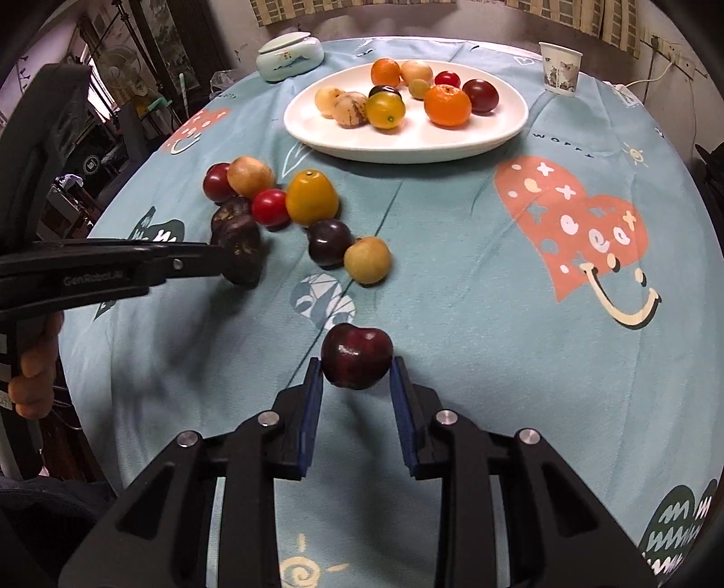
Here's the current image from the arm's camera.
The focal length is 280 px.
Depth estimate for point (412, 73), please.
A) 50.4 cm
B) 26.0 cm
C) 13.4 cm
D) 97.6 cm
B)
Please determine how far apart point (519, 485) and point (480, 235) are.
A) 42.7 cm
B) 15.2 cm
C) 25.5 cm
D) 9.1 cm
B)
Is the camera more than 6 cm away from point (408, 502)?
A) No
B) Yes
B)
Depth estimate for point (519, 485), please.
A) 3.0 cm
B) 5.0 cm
B)
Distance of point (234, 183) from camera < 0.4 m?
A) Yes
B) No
A)
